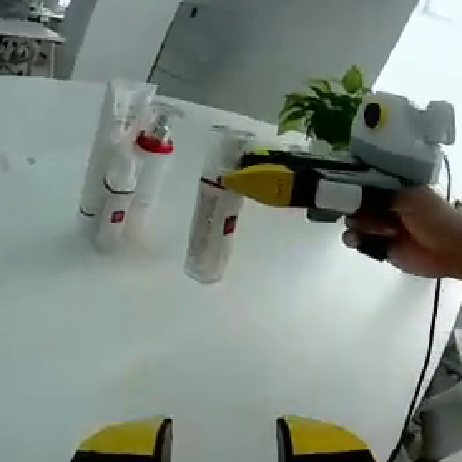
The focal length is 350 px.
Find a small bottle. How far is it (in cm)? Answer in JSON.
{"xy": [220, 206], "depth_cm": 25.0}
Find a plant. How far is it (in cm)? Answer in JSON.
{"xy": [323, 112], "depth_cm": 94.8}
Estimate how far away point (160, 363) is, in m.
0.296
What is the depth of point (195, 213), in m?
0.260
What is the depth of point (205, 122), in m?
1.076
